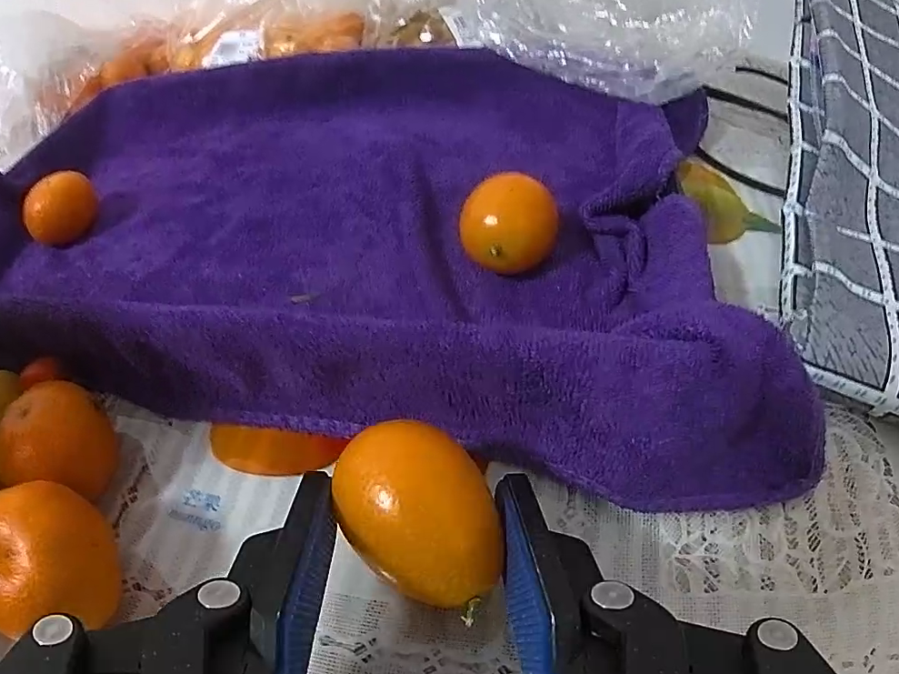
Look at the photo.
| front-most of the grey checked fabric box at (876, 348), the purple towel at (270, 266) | grey checked fabric box |
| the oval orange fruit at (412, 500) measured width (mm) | 40 |
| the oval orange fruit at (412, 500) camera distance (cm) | 10.2 |
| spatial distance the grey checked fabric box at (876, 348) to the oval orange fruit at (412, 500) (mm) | 140 |
